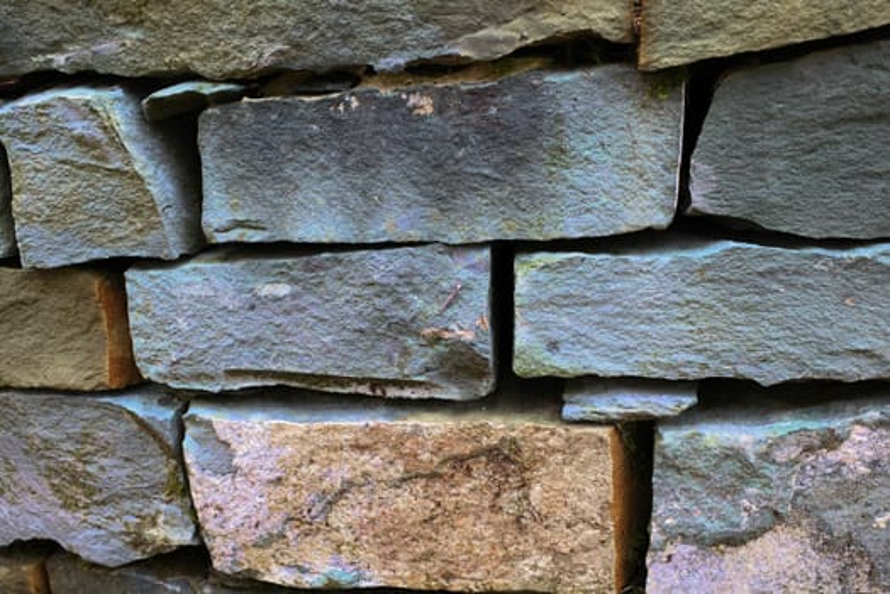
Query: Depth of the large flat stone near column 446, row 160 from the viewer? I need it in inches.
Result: Approx. 36.2 in.
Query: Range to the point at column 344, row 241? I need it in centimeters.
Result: Approx. 95.2 cm.
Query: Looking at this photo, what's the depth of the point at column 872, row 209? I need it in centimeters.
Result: Approx. 89.3 cm.
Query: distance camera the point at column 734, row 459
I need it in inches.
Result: Approx. 37.5 in.
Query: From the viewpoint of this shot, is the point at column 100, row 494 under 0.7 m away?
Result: No.
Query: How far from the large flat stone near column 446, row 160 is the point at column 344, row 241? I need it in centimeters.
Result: Approx. 10.8 cm.
